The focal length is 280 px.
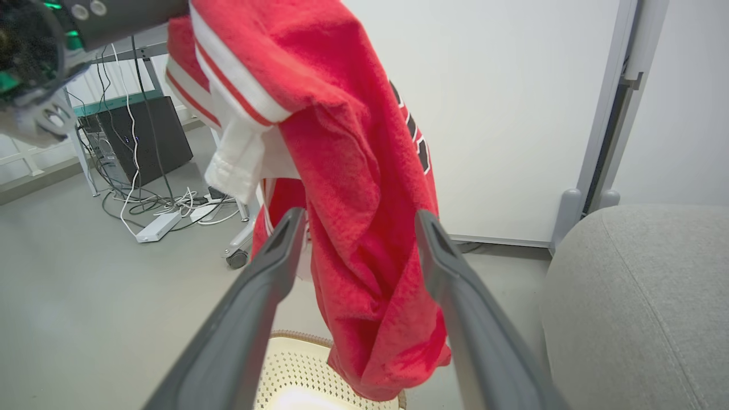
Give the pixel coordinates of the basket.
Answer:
[296,370]

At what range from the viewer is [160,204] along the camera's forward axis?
1426mm

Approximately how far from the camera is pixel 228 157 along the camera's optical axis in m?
0.12

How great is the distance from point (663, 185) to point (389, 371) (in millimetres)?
814

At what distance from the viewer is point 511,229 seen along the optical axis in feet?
2.50

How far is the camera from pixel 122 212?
55.08 inches

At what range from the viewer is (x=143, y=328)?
741 mm

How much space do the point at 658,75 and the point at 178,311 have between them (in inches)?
49.97

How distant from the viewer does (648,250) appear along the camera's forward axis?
1.036 feet

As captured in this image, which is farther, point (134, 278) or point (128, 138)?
point (128, 138)

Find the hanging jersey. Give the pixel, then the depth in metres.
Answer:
[353, 143], 0.121 metres

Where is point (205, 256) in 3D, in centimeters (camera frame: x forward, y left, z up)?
(100.1, 56.7, -18.6)

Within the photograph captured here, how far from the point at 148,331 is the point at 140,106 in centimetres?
147.8

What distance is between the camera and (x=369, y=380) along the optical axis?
158mm

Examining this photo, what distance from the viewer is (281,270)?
0.262 ft

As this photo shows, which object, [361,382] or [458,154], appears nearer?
[361,382]

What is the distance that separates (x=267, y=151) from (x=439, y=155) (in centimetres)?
64.3

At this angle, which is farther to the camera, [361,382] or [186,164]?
[186,164]

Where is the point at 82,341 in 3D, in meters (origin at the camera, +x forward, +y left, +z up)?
(0.727, 0.775, -0.377)
